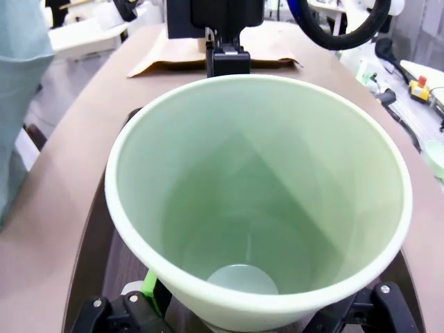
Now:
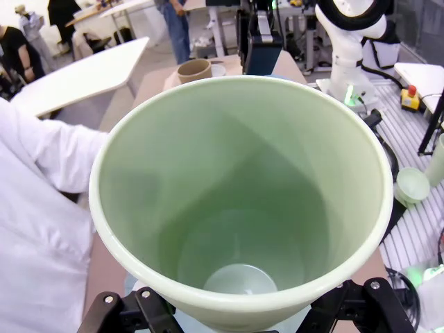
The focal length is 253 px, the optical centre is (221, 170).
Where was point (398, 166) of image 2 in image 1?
[420, 143]
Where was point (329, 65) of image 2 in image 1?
hidden
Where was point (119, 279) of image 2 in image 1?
[54, 216]
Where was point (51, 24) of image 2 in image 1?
[46, 6]
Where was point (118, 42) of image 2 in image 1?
hidden
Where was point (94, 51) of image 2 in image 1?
hidden
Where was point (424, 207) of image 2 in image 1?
out of view
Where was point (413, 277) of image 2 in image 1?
out of view
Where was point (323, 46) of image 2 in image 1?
hidden
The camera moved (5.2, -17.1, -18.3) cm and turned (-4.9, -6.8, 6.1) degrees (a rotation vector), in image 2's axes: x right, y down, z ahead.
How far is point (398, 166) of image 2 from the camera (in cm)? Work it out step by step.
Match in image 1: (420, 143)
Lens distortion: too large to triangulate
Depth ~ 66.3 cm
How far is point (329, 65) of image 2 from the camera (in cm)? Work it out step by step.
Match in image 1: hidden, so can't triangulate
Depth ~ 245.4 cm
